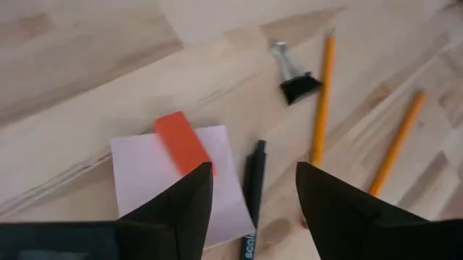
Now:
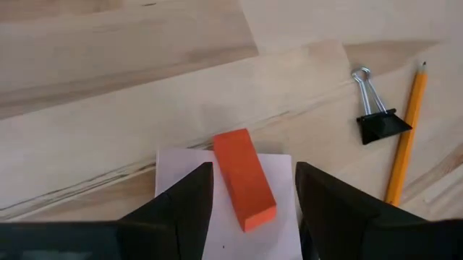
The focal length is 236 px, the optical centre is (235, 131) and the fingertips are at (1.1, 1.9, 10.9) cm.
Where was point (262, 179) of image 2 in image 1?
[199, 147]
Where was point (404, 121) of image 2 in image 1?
[319, 80]
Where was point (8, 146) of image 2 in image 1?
out of view
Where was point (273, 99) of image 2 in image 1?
[204, 82]
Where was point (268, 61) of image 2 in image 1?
[194, 51]
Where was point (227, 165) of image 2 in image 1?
[170, 142]
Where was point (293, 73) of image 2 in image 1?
[218, 58]
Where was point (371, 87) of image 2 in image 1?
[288, 57]
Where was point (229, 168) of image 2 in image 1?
[172, 144]
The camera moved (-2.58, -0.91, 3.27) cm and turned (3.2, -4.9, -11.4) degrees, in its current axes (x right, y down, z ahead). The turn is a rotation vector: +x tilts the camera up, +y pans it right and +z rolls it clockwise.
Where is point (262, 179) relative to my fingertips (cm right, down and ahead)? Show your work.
In image 1: (199, 147)
Lens distortion: small
Corrected for the turn = (199, 147) rotated by (-3.2, 4.9, 11.4) degrees = (215, 155)
Parallax in x = 215 − 262 = -47 px
Pixels from centre = 215 − 235 = -20 px
Depth = (focal length × move right − pixels from centre × move ahead) ÷ parallax = (236 × (-2.58) − (-20) × 3.27) ÷ (-47) = (-608.88 − (-65.4)) ÷ (-47) = -543.48 ÷ (-47) = 11.6 cm
Right of the camera = (x − centre x) × depth ÷ focal length = (262 − 235) × 11.6 ÷ 236 = 1.3 cm
Down from the camera = (y − centre y) × depth ÷ focal length = (179 − 131) × 11.6 ÷ 236 = 2.4 cm
From the fingertips = (right, down, depth) − fingertips = (1.3, 2.4, 11.6) − (1.1, 1.9, 10.9) = (0.2, 0.5, 0.7) cm
Would the fingertips close on that exact spot? yes
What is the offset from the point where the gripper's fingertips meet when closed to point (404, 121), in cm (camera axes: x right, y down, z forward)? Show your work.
In image 1: (319, 80)
Lens distortion: small
Corrected for the turn = (319, 80) rotated by (-3.2, 4.9, 11.4) degrees = (349, 112)
Parallax in x = 349 − 404 = -55 px
Pixels from centre = 349 − 235 = 114 px
Depth = (focal length × move right − pixels from centre × move ahead) ÷ parallax = (236 × (-2.58) − 114 × 3.27) ÷ (-55) = (-608.88 − 372.78) ÷ (-55) = -981.66 ÷ (-55) = 17.8 cm
Right of the camera = (x − centre x) × depth ÷ focal length = (404 − 235) × 17.8 ÷ 236 = 12.7 cm
Down from the camera = (y − centre y) × depth ÷ focal length = (121 − 131) × 17.8 ÷ 236 = -0.8 cm
From the fingertips = (right, down, depth) − fingertips = (12.7, -0.8, 17.8) − (1.1, 1.9, 10.9) = (11.6, -2.7, 6.9) cm
Would the fingertips close on that exact spot? no
